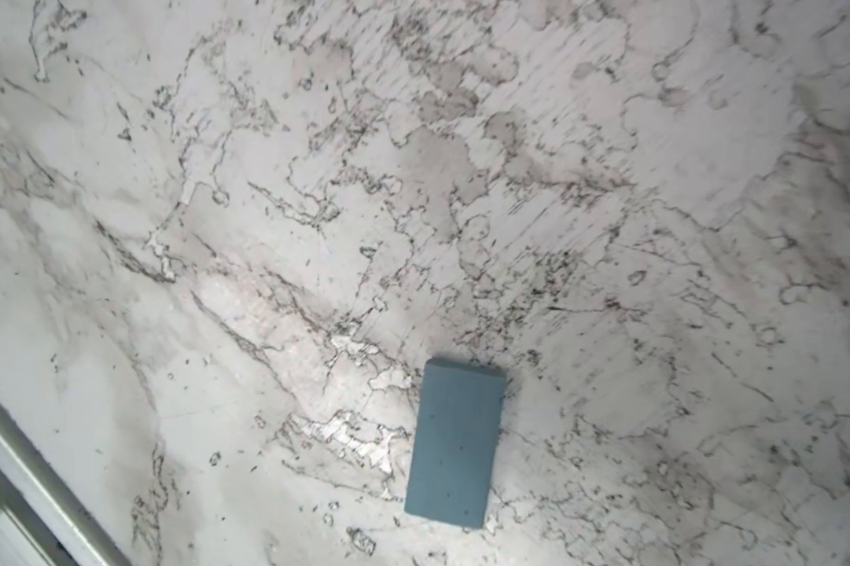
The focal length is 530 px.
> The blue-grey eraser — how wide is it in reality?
About 1.0 inches
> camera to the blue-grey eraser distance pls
About 6.3 inches
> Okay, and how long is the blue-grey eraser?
About 1.8 inches
